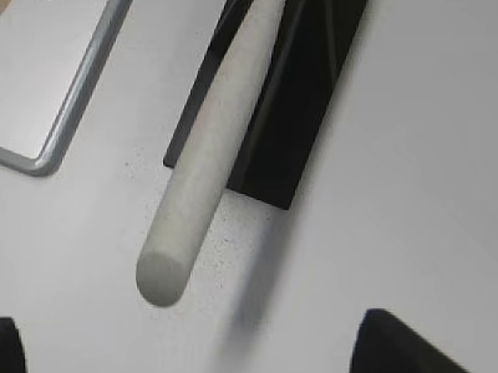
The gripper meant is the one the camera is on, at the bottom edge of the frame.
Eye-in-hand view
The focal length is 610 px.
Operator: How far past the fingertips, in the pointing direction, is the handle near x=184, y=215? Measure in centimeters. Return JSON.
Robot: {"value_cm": 8.6}
